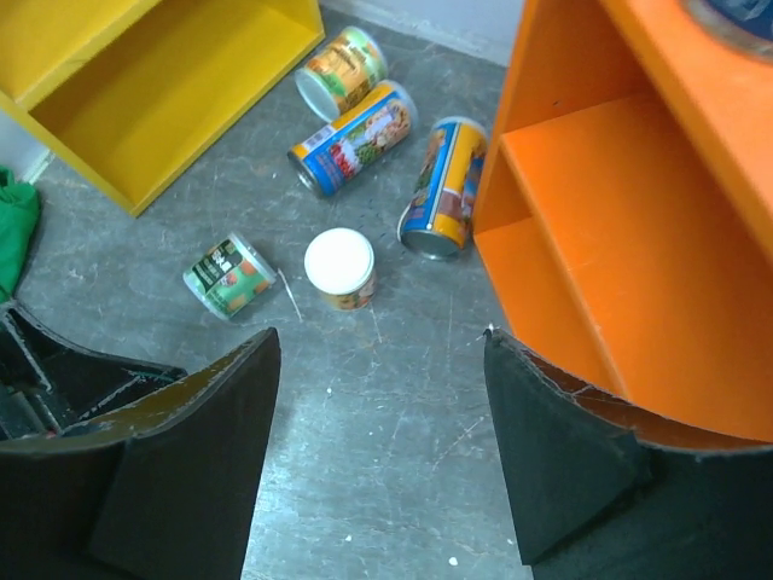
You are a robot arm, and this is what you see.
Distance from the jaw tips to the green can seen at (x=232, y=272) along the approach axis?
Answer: 22.7 cm
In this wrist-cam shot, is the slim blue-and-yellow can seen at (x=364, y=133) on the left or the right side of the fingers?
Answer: left
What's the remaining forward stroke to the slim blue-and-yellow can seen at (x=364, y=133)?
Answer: 37.2 cm
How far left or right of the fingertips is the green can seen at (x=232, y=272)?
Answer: left 14.9 cm
